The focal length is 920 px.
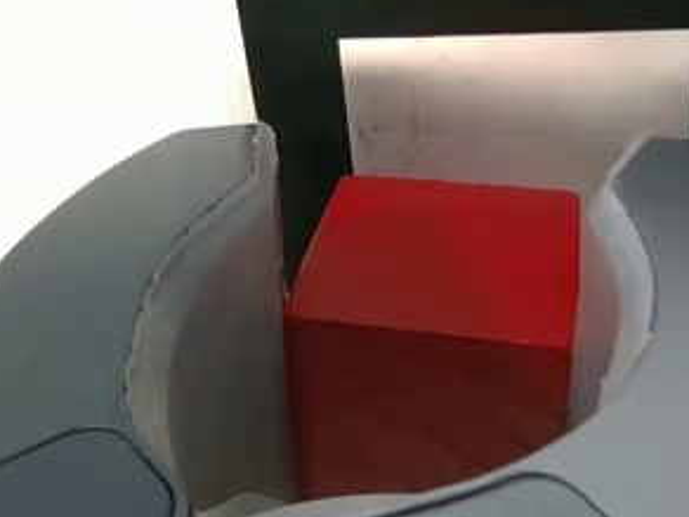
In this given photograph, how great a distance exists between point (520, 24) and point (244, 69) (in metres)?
0.051

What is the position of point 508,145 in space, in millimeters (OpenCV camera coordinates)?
(30, -21, 173)

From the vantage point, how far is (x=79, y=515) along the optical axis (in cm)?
6.9

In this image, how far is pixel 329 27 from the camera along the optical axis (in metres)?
0.165

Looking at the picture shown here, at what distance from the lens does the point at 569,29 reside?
157 millimetres

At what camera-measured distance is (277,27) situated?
16.7cm

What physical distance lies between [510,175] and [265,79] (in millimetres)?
50

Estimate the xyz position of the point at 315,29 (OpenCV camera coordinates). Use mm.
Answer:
(-5, -42, 166)

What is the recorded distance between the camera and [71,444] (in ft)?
0.243

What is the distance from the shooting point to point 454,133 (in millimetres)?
173

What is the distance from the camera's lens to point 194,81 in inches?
6.97

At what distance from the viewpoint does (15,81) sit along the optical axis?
185 mm

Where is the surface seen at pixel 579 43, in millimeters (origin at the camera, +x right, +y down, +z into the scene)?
(40, -37, 158)

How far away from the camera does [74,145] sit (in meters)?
0.192
